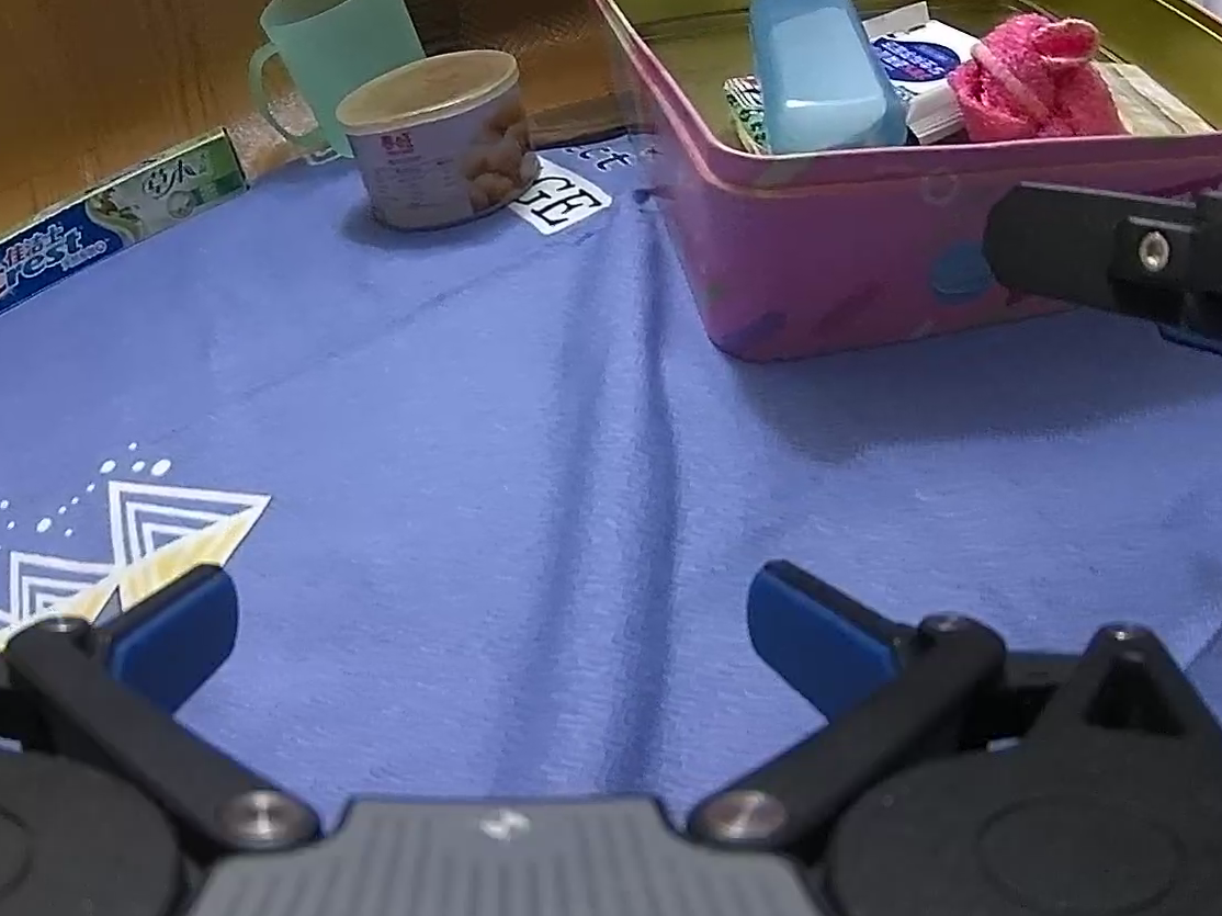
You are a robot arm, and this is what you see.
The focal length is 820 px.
Query: Of the green mug located at (339,51) and the round can located at (441,138), which one is farther from the camera?
Result: the green mug
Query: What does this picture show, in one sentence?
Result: A robot gripper is held over a blue cloth with a pink bin, a can, a mug and a toothpaste box set around its far edge.
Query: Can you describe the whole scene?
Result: A blue cloth with printed white and yellow shapes covers the surface in front of a gripper with dark jaws. At the back are a long Crest box, a pale green mug and a round can with a lid. To the right is a pink bin holding a light blue case, a fuzzy pink item and some other small things, with part of another dark device in front of it.
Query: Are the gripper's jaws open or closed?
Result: Wide open
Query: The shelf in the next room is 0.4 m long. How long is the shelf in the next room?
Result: The shelf in the next room is 0.4 m long.
